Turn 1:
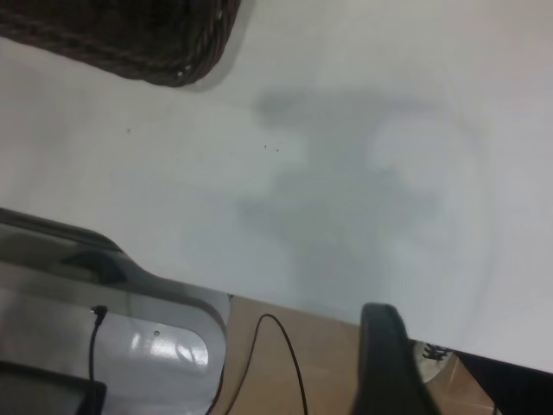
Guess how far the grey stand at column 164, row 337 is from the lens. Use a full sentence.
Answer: The grey stand at column 164, row 337 lies at roughly 76.8cm from the camera.
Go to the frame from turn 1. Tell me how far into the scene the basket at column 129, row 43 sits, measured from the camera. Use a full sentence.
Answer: The distance between the lens and the basket at column 129, row 43 is 31.5cm.
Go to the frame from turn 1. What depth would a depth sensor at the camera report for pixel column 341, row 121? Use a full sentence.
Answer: Pixel column 341, row 121 lies at roughly 42.2cm from the camera.
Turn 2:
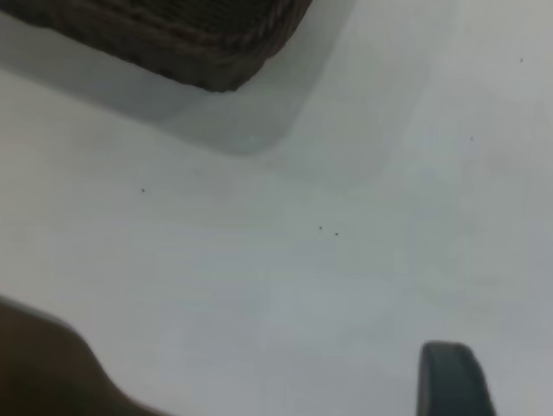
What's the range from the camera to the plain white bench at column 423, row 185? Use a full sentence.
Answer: The camera is separated from the plain white bench at column 423, row 185 by 46.7cm.
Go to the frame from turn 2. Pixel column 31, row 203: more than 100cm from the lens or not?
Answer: No
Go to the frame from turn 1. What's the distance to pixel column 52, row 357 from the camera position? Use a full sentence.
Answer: The camera's distance to pixel column 52, row 357 comes out to 76.1cm.
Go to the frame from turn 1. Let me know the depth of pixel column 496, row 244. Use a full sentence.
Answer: The image puts pixel column 496, row 244 at a depth of 44.8cm.
